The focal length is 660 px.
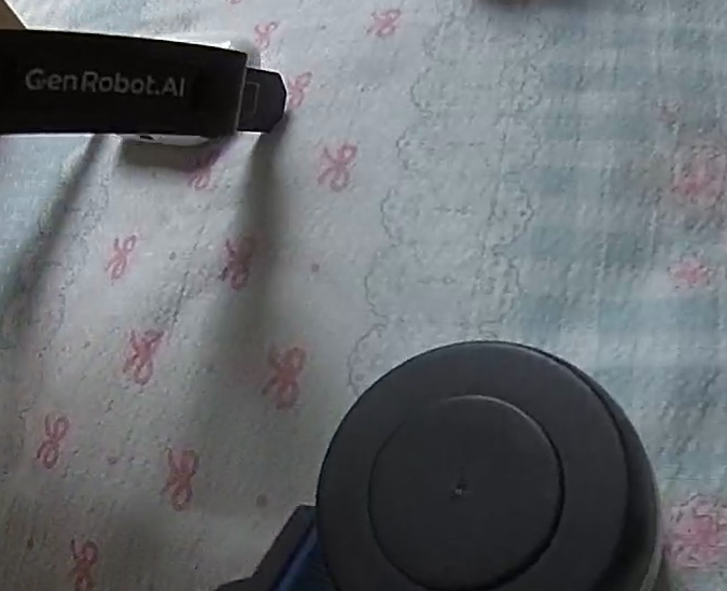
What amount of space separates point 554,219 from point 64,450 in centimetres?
15.1

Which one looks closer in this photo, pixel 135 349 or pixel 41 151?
pixel 135 349

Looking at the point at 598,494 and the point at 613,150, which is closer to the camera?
the point at 598,494

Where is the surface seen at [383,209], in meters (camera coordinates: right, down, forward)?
(0.005, -0.023, 0.174)

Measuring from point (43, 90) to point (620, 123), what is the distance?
138mm

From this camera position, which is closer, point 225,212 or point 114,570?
point 114,570

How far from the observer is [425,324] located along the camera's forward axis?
0.508ft

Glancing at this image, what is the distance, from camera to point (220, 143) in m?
0.209

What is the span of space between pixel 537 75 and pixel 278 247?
0.285 ft

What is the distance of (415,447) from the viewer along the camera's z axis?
0.319 ft

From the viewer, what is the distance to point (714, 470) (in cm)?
11.4

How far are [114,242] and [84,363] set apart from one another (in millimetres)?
41

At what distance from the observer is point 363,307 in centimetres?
16.3

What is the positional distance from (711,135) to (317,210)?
0.351ft

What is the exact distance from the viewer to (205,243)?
0.192 m

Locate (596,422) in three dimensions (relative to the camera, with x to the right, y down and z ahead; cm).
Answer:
(3.3, 1.8, 8.8)

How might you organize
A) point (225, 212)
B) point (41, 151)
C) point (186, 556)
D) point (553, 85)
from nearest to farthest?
point (186, 556) → point (553, 85) → point (225, 212) → point (41, 151)

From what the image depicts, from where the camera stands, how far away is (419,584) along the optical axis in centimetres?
8.9

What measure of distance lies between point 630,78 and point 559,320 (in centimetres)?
7.7

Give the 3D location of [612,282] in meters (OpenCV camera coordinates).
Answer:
(0.056, -0.003, 0.142)

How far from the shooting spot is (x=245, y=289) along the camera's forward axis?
17.9 cm

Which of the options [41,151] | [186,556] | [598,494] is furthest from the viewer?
[41,151]

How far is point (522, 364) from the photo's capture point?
0.098m
